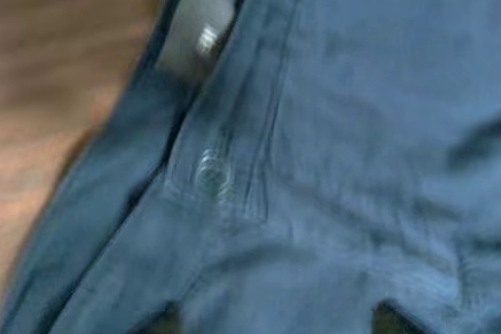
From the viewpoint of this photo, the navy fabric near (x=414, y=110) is 8 inches away.
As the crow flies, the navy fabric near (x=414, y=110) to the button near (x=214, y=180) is 4 inches.
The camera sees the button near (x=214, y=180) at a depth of 7 inches.
